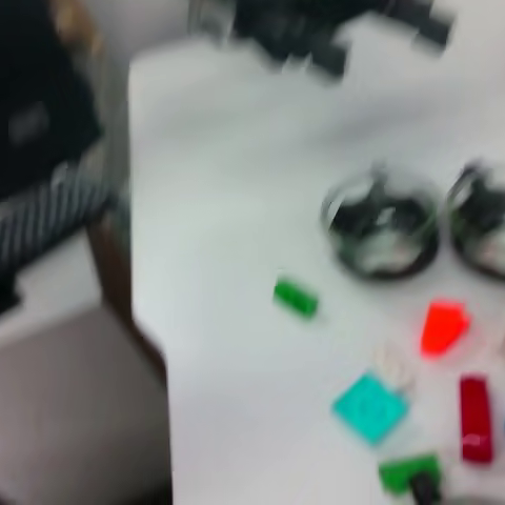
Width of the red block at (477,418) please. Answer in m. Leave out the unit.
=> 0.015
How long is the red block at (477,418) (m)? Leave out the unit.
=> 0.051
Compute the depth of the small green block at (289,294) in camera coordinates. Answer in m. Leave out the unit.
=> 0.455
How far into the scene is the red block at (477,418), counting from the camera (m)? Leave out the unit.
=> 0.348
